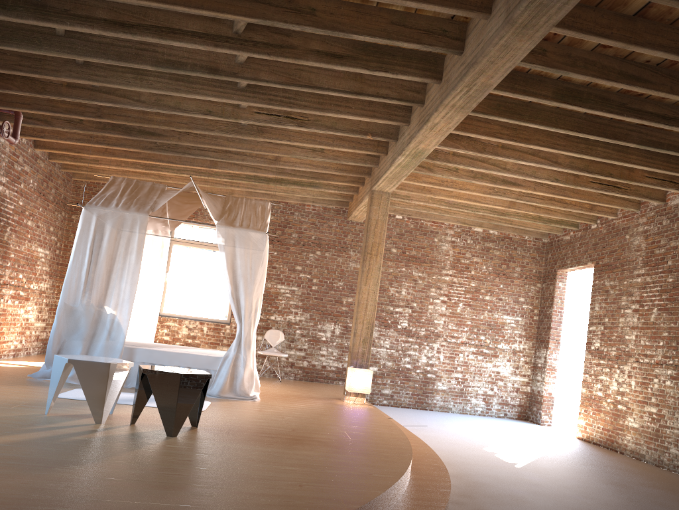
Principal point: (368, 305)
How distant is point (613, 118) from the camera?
6347 mm

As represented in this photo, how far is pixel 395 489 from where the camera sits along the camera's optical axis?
3899 mm

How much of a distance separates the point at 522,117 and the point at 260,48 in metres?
2.79

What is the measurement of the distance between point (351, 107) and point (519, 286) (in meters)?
6.53

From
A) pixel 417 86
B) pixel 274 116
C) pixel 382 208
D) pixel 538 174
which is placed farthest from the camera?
pixel 382 208

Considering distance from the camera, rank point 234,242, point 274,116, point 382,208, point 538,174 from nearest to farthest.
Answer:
point 274,116
point 234,242
point 538,174
point 382,208

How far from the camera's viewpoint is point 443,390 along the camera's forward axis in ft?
37.6

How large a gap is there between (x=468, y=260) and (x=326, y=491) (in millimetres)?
8699

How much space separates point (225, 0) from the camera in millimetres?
4493

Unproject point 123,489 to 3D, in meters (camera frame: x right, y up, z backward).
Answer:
(-1.26, -0.95, -3.02)

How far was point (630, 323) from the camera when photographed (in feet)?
29.1

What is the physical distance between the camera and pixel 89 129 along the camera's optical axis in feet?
24.9

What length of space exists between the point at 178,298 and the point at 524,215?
254 inches

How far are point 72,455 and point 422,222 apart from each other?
8.81 meters

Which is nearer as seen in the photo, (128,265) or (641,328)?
(128,265)

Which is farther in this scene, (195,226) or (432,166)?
(195,226)

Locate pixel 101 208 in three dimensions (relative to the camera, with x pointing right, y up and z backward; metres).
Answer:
(-3.24, 1.17, -7.07)

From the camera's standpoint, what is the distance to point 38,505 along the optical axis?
2.64 meters

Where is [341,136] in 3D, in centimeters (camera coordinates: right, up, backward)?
(-36, 220, -761)

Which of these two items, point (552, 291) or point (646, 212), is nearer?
point (646, 212)

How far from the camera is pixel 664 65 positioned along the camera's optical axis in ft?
16.8

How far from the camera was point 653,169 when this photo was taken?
713cm

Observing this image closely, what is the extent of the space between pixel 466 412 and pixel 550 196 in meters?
4.70
